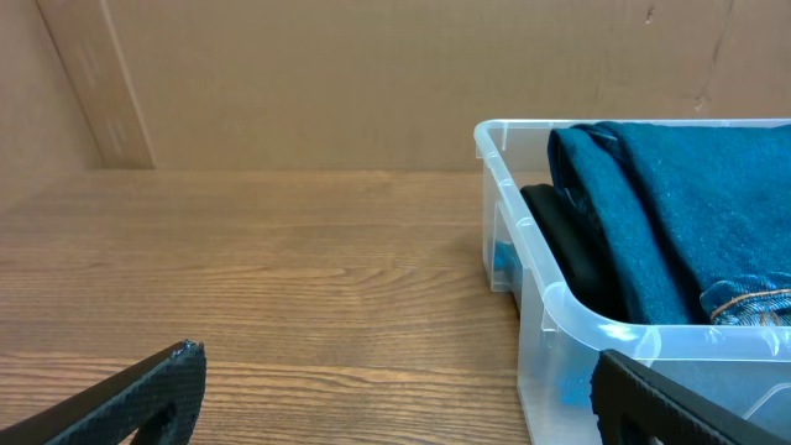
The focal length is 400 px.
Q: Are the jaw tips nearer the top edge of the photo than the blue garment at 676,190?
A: No.
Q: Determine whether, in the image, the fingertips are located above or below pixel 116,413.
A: Above.
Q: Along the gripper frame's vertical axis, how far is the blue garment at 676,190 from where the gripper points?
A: 0.021 m down.
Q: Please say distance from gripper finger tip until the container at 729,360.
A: Approximately 0.135 m.
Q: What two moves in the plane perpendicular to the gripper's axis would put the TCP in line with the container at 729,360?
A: 0.124 m right, 0.038 m down.
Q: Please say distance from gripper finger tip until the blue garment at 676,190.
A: Approximately 0.246 m.
